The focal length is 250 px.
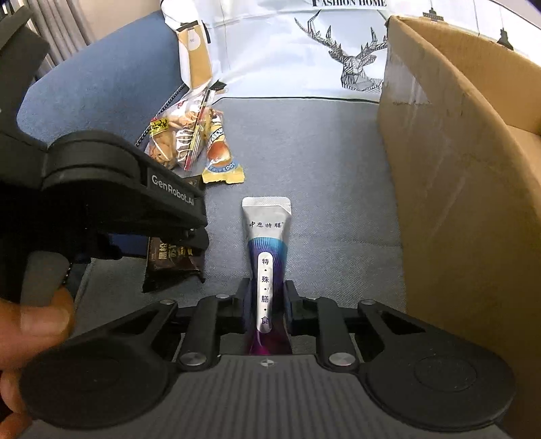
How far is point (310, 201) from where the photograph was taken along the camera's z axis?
0.208m

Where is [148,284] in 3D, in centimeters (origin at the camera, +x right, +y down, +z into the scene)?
(-9.4, 4.7, 18.2)

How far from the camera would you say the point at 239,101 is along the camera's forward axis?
1.056ft

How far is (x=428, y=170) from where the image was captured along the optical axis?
4.93 inches

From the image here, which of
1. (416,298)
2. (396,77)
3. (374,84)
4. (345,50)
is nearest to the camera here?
(416,298)

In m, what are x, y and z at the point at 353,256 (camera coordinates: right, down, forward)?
(0.063, 0.023, 0.175)

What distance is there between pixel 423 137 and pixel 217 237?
0.557 ft

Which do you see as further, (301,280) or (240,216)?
(240,216)

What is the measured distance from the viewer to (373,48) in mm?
318

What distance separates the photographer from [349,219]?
19.3cm

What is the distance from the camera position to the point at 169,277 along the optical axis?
185 millimetres

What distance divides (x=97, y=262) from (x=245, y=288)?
0.570 ft

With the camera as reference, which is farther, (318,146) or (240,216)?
(318,146)

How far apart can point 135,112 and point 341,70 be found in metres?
0.314

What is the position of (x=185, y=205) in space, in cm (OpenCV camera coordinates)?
(-3.9, -0.9, 11.5)

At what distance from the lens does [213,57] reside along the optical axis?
369 millimetres

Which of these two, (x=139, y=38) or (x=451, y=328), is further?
(x=139, y=38)

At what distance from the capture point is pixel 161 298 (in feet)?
0.591

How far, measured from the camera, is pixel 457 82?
0.076 metres

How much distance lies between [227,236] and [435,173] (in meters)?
0.157

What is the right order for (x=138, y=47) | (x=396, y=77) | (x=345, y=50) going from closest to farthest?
(x=396, y=77), (x=138, y=47), (x=345, y=50)

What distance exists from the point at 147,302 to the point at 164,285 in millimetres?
20

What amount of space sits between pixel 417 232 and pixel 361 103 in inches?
8.31
